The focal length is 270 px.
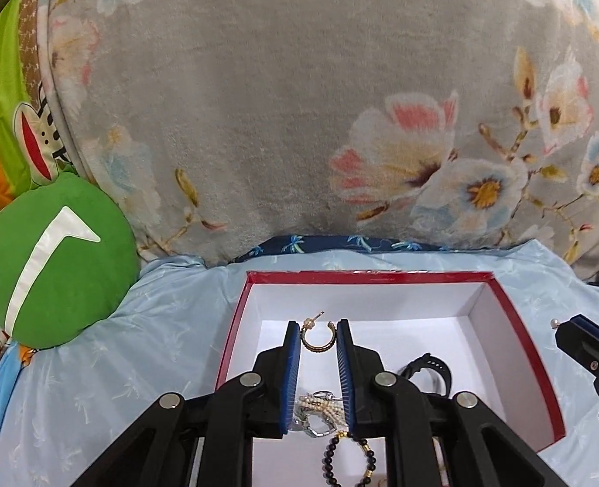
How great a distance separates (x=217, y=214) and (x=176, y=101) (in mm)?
192

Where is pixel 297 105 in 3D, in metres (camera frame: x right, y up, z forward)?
(-0.005, 0.169, 0.300)

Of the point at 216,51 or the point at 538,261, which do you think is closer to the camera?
the point at 216,51

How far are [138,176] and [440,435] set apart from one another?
1.556ft

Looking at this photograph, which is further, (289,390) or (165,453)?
(289,390)

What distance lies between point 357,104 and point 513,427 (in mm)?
441

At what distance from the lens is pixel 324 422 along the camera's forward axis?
240mm

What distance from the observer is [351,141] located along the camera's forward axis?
329mm

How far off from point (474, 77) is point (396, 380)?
364 millimetres

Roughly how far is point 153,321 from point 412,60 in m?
0.50

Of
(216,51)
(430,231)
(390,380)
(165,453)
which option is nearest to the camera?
(165,453)

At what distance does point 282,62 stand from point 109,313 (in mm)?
487

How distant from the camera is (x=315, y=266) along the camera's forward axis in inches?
15.41

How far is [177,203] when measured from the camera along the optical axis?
0.41 meters

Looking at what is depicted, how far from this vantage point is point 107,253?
39.7cm

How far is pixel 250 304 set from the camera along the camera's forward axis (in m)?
0.31

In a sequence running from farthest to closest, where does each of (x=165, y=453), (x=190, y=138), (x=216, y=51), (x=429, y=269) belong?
(x=429, y=269) → (x=190, y=138) → (x=216, y=51) → (x=165, y=453)

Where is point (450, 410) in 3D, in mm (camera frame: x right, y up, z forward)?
(44, -49, 58)

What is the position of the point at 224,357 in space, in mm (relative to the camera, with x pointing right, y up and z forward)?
(-70, -103, 222)

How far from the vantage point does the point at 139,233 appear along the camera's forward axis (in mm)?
462

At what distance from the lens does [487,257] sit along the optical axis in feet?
1.32

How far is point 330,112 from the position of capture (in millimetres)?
303
